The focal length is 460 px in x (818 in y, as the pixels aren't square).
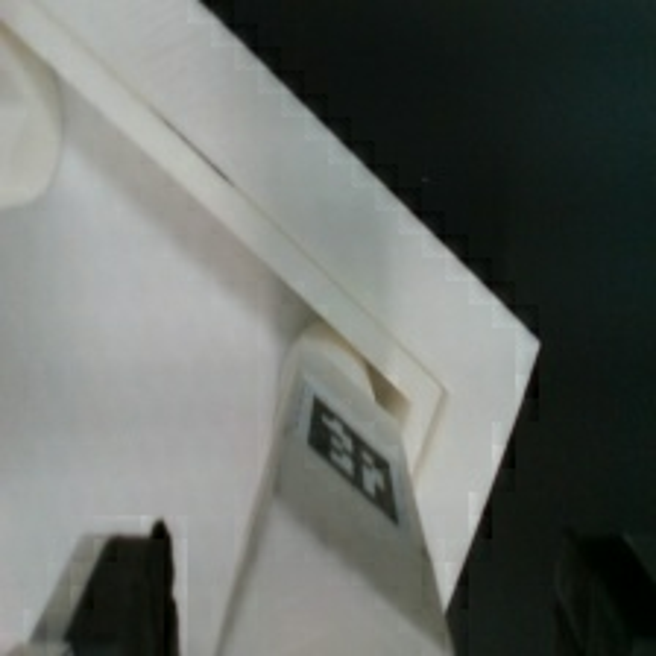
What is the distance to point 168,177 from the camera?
0.153 m

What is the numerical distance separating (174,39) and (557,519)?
0.161 metres

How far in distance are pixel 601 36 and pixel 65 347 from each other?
0.190m

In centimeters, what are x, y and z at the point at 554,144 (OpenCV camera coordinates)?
(7.6, -3.4, 15.9)

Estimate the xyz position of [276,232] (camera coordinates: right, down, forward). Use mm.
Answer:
(-16, -14, 132)

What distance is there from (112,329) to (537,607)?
0.545ft

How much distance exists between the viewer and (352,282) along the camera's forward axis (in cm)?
13.4

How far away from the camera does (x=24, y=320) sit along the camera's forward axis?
0.156m

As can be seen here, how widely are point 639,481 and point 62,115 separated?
21.6cm

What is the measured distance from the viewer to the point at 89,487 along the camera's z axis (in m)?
0.163

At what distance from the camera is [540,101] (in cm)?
15.7

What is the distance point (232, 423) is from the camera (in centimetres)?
16.3

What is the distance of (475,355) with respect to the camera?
0.139m

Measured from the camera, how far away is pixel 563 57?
0.156 metres

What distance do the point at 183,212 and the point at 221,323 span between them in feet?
0.080

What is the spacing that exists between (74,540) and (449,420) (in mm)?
132

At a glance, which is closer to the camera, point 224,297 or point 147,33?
point 147,33

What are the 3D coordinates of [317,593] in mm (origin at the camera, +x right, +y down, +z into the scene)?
(-2, 22, 68)

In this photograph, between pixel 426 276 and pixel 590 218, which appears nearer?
pixel 426 276

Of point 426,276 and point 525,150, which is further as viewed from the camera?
point 525,150

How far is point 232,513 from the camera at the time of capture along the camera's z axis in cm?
16.7
